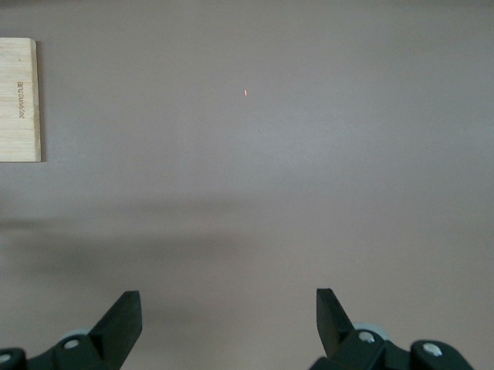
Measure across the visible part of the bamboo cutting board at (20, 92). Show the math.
Real size: about 23.7 cm
Edge pixels: (20, 38), (20, 161)
Size in the image = 161 - 38 = 123 px
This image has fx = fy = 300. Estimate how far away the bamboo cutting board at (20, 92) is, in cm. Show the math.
Distance from the camera = focal length * real size / size in the image = 300 * 23.7 / 123 = 57.8 cm
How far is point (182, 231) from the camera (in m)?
0.619
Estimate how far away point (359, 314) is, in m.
0.632
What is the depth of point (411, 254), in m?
0.622
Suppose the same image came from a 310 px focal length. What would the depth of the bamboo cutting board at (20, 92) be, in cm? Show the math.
Distance from the camera = focal length * real size / size in the image = 310 * 23.7 / 123 = 59.7 cm
